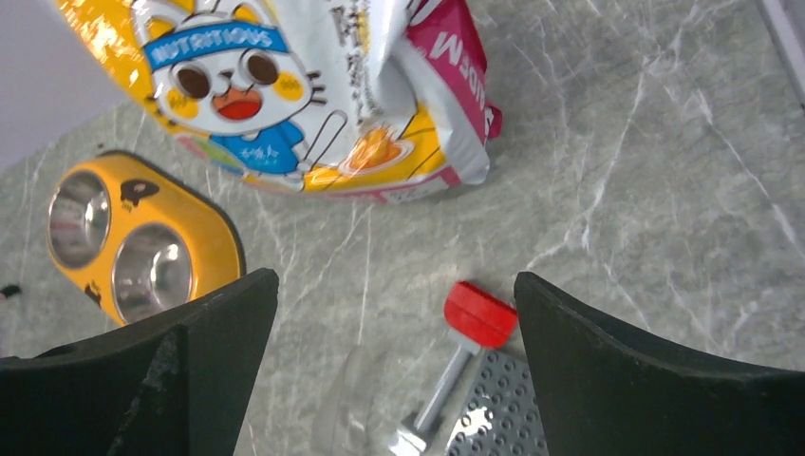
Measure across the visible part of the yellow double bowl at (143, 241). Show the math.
Real size ≈ 19.8 cm
Edges: (89, 297), (187, 187)
Size in the image = √((187 - 89)² + (297 - 187)²) = 147 px
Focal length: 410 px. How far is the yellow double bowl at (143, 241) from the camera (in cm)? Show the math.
Depth = focal length × real size / size in the image = 410 × 19.8 / 147 = 55.2 cm
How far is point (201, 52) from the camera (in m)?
0.269
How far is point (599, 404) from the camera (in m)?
0.082
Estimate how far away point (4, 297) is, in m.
0.668
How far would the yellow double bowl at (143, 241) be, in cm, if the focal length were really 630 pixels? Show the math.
Depth = focal length × real size / size in the image = 630 × 19.8 / 147 = 84.9 cm
